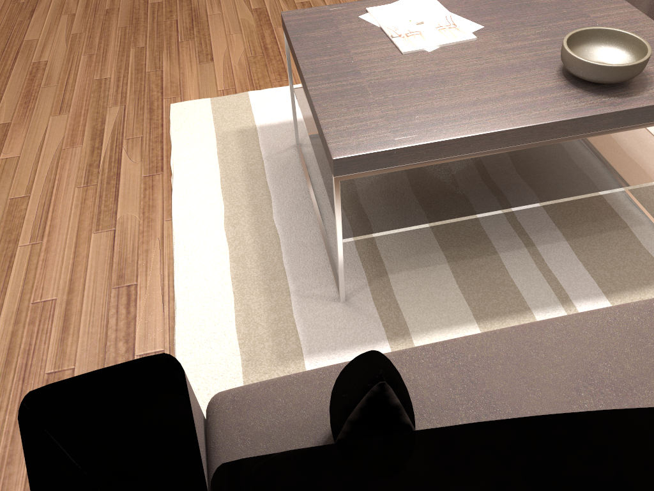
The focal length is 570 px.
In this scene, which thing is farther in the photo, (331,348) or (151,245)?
(151,245)

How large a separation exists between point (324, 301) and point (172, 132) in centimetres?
116

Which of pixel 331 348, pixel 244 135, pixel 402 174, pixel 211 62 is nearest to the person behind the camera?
pixel 331 348

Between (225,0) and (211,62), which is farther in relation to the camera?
(225,0)

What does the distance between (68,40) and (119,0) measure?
538 millimetres

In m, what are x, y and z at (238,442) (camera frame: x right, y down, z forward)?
(-0.14, 0.31, 0.89)

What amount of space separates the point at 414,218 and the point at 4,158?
1816 millimetres

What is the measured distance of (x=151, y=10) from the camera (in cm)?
336

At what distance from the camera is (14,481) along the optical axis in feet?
4.67

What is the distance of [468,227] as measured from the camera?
195 cm

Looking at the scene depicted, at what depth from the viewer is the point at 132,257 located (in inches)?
76.6

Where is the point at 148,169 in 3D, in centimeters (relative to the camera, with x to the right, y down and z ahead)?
(-72, -31, 229)

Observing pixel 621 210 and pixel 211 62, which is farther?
pixel 211 62

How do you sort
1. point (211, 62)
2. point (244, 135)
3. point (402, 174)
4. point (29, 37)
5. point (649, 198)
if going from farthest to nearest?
point (29, 37) > point (211, 62) > point (244, 135) > point (649, 198) > point (402, 174)

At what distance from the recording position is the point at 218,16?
325 cm

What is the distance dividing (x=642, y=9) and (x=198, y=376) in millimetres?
2552

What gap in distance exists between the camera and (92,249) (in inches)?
78.1

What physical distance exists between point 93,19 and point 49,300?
2162 millimetres

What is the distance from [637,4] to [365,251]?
6.23 ft

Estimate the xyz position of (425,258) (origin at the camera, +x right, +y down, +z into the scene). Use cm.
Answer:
(32, 4, 186)

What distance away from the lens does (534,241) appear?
1889 millimetres

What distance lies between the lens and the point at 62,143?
245 centimetres

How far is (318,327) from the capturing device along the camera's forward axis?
169 centimetres
